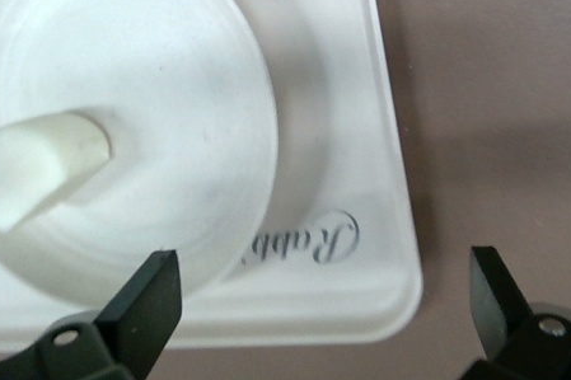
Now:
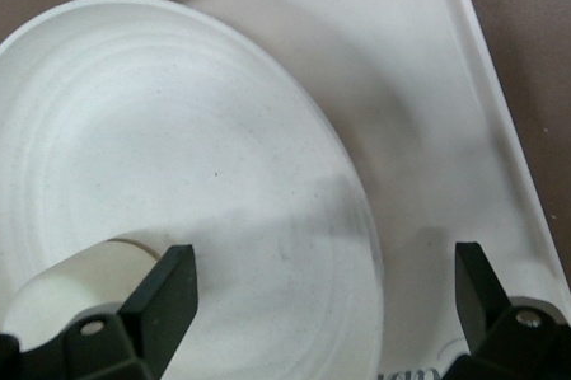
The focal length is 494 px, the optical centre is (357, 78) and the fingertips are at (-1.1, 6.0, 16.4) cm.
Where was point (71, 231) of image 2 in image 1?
[29, 103]
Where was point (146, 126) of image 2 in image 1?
[107, 23]
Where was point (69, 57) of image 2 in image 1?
out of view
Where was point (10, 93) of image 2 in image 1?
out of view
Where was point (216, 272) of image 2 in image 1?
[151, 145]
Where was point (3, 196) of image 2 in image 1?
out of view
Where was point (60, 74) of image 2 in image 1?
out of view
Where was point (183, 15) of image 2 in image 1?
out of view
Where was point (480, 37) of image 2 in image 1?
[374, 5]
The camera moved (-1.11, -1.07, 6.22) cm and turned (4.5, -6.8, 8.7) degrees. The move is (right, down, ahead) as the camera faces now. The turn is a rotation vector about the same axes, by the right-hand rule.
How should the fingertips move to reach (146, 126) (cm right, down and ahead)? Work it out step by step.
Match in image 1: (107, 23)
Lens distortion: small
With the camera's turn undone = (107, 23) rotated by (-4.5, 6.8, -8.7) degrees = (175, 96)
Shift in y = 96 − 126 = -30 px
Pixels from centre = 96 − 78 = 18 px
Depth = (focal length × move down − pixels from centre × move ahead) ÷ shift = (494 × (-1.07) − 18 × 6.22) ÷ (-30) = (-528.58 − 111.96) ÷ (-30) = -640.54 ÷ (-30) = 21.4 cm
Right of the camera = (x − centre x) × depth ÷ focal length = (146 − 357) × 21.4 ÷ 494 = -9.1 cm
Down from the camera = (y − centre y) × depth ÷ focal length = (126 − 78) × 21.4 ÷ 494 = 2.1 cm
From the fingertips = (right, down, depth) − fingertips = (-9.1, 2.1, 21.4) − (-1.1, 6.0, 16.4) = (-8.0, -3.9, 5.0) cm
Between the fingers? no
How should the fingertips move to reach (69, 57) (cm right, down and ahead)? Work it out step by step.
Match in image 1: out of view, so can't triangulate
Depth by eye ≈ 21.0 cm
Right of the camera ≈ -12.4 cm
Down from the camera ≈ -0.9 cm
From the fingertips = (right, down, depth) − fingertips = (-12.4, -0.9, 21.0) − (-1.1, 6.0, 16.4) = (-11.3, -6.9, 4.6) cm
Between the fingers? no
